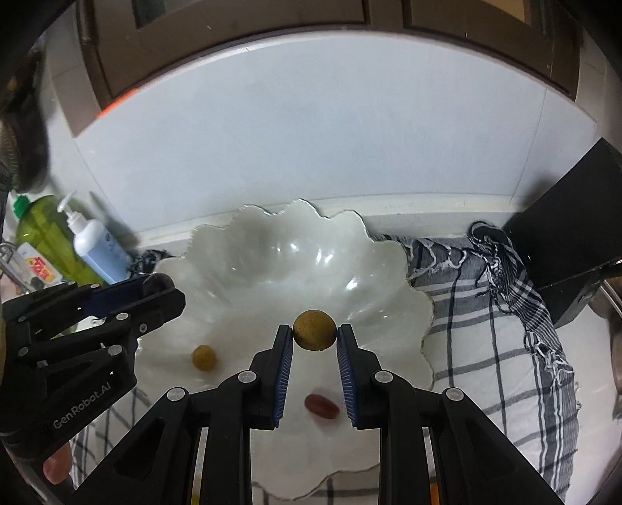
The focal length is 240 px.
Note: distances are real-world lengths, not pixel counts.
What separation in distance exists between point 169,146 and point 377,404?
0.926ft

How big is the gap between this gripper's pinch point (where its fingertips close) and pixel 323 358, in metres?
0.102

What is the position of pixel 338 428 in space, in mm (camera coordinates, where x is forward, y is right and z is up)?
(167, 19, -134)

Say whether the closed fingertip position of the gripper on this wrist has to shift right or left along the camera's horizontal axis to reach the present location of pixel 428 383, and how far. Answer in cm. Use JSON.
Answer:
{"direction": "right", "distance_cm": 7.8}

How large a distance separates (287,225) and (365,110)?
15.1 cm

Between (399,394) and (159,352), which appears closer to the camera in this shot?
(399,394)

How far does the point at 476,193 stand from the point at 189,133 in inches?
14.17

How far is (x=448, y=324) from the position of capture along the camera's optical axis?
228mm

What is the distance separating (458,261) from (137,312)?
0.319m

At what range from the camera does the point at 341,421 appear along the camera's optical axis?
171 mm

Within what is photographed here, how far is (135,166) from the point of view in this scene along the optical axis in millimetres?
210

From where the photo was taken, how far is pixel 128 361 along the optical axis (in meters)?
0.066

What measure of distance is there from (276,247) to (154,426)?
0.781ft

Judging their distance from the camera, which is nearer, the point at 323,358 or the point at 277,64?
the point at 277,64

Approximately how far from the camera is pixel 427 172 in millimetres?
244

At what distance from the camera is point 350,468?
0.115 meters

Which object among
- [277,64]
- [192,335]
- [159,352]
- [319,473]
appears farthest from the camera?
[192,335]

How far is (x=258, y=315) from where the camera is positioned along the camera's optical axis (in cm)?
25.4

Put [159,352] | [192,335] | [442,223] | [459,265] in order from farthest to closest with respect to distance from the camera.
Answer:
[442,223]
[459,265]
[192,335]
[159,352]

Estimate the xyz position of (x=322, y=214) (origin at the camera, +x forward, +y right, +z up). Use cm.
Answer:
(27.6, 0.9, 6.2)

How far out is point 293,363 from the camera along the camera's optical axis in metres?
0.218

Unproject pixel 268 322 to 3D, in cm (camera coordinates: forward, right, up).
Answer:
(24.8, -4.9, -5.9)

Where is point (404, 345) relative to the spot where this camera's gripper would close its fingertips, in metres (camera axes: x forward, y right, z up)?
(0.048, 0.071, -0.026)

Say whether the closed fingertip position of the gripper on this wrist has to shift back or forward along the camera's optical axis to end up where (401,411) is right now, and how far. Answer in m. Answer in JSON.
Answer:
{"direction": "back", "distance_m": 0.074}

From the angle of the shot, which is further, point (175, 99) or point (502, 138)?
point (502, 138)

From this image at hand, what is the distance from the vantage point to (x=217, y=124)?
7.53 inches

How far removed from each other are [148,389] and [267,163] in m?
0.257
